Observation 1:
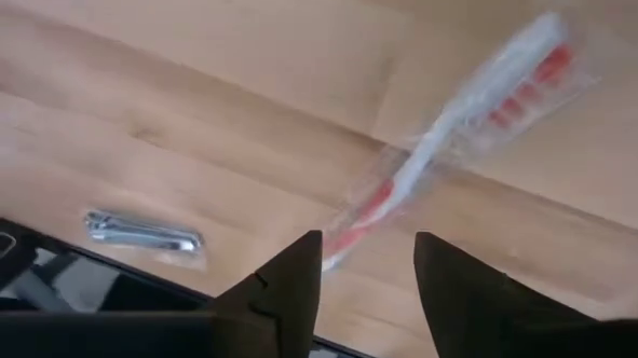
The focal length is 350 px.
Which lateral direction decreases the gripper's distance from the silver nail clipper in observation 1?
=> left
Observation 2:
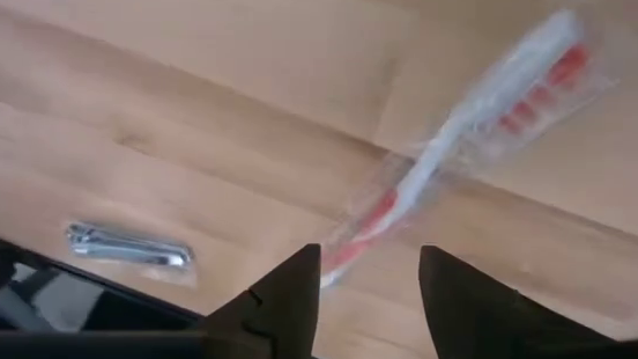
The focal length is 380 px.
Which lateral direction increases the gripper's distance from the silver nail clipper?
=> right
